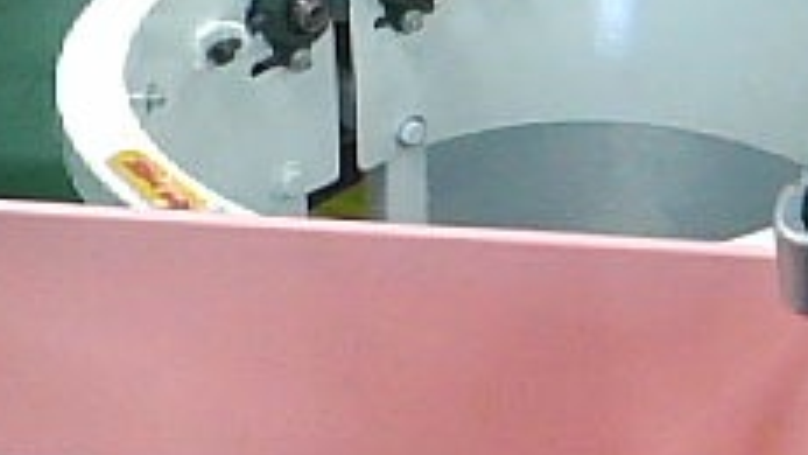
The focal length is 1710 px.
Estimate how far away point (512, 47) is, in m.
1.398
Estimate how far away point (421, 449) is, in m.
0.538
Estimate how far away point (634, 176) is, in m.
2.583
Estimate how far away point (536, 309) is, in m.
0.510
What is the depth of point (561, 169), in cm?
248.7
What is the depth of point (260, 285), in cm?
49.8
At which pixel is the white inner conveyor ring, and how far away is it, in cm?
(613, 36), 140.8 cm
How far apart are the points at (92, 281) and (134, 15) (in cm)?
63.2
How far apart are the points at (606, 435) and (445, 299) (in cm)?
7.6
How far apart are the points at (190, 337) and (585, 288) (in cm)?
11.7
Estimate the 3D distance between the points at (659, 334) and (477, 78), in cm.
89.3
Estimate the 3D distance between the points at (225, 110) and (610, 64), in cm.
34.3
